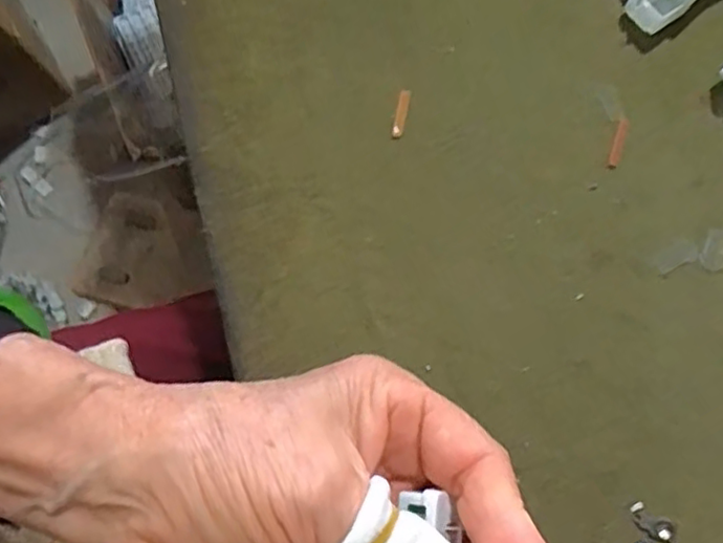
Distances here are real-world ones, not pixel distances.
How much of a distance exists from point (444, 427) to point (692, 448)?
11.2cm

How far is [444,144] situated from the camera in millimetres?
276

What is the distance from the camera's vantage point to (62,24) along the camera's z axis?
45.22 inches

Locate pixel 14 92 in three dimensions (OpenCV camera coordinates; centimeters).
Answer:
(-50.4, -25.9, 98.2)

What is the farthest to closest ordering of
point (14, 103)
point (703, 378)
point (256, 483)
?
point (14, 103), point (703, 378), point (256, 483)

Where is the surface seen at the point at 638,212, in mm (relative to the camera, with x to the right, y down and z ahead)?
(110, -23, 268)

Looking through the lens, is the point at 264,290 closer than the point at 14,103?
Yes

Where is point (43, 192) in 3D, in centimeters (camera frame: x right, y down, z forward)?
(-48.7, -12.1, 103.6)

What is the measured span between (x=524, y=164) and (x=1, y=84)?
0.915 m

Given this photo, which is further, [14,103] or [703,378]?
[14,103]

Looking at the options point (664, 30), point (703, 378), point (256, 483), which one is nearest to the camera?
point (256, 483)

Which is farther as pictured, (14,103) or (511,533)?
(14,103)

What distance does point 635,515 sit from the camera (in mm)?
239

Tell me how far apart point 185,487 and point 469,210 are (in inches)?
6.06

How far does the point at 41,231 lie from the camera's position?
3.476ft

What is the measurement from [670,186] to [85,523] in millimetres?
241

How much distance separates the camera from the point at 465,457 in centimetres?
18.8

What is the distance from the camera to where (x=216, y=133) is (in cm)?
28.0

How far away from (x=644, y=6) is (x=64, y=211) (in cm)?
96.3

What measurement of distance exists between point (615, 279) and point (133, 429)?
18.2cm

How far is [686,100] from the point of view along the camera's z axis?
0.279 meters

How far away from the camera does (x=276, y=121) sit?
28.3 centimetres

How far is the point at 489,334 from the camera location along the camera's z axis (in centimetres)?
25.6
